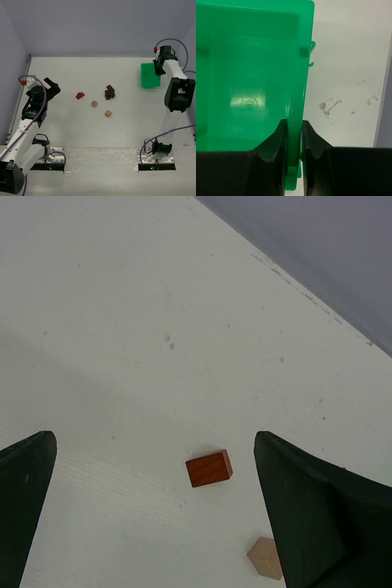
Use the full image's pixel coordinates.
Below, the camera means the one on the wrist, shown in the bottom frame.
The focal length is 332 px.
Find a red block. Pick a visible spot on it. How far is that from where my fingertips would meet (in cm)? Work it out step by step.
Where the fingertips would meet: pixel (151, 454), depth ≈ 14.8 cm
Red block: pixel (210, 468), depth ≈ 36.2 cm
Forward = object depth - fingertip depth = 36.2 - 14.8 = 21.4 cm
Right of the fingertips ≈ 5.2 cm
Down from the fingertips ≈ 5.1 cm
Total distance = sqrt(forward^2 + right^2 + down^2) = sqrt(21.4^2 + 5.2^2 + 5.1^2) = 22.6 cm
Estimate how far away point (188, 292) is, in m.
0.438
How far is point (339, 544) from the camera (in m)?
0.077
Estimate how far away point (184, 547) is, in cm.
34.4
